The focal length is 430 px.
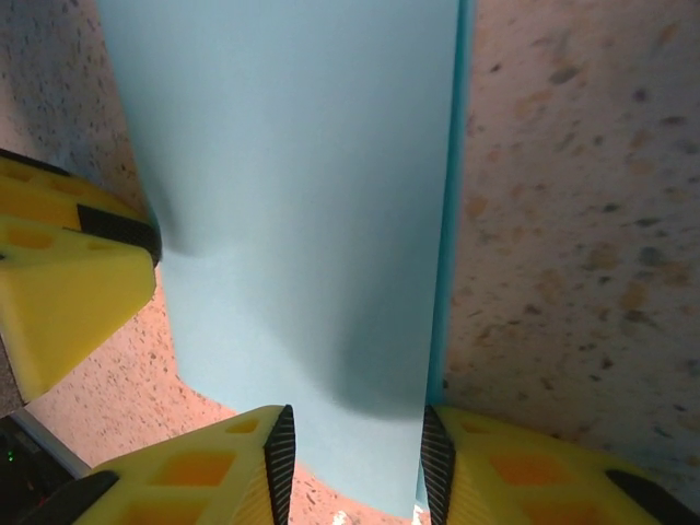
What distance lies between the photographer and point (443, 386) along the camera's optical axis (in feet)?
0.29

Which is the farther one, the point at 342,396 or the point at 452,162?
the point at 342,396

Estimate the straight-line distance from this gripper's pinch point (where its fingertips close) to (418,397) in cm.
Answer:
1.5

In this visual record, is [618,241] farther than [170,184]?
No

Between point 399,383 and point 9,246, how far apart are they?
0.09 meters

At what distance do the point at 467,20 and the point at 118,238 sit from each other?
0.370 ft

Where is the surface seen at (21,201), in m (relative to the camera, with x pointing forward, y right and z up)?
(0.116, -0.091, 0.018)

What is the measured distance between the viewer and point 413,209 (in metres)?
0.08

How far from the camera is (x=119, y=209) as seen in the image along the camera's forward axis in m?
0.13

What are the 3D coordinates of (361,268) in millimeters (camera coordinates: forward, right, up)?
(90, 2, 0)

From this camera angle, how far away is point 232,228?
110mm

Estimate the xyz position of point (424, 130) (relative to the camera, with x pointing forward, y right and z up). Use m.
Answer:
(0.071, 0.012, 0.023)

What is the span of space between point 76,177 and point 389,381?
120 mm

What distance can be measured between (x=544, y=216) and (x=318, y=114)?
45 mm

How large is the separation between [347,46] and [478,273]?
0.05 metres

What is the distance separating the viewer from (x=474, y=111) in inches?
2.58

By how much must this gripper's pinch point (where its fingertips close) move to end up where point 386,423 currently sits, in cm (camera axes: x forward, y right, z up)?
(0.9, 0.7, -0.3)

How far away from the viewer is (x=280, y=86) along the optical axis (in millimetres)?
86

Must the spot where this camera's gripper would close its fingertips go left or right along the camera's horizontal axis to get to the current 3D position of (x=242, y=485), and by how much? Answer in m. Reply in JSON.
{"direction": "left", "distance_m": 0.017}

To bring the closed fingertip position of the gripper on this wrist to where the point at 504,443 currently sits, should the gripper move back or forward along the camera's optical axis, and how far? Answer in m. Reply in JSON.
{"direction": "back", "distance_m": 0.021}

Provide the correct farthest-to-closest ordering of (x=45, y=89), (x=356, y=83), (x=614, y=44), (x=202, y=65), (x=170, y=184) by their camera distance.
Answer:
(x=45, y=89) → (x=170, y=184) → (x=202, y=65) → (x=356, y=83) → (x=614, y=44)

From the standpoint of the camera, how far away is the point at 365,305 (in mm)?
93

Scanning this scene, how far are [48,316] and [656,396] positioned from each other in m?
0.12

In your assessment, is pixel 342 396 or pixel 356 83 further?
pixel 342 396

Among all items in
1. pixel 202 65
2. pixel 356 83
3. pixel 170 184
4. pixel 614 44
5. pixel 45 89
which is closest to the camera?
pixel 614 44

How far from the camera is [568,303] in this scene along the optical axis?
6.8 cm

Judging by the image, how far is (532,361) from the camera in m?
0.07
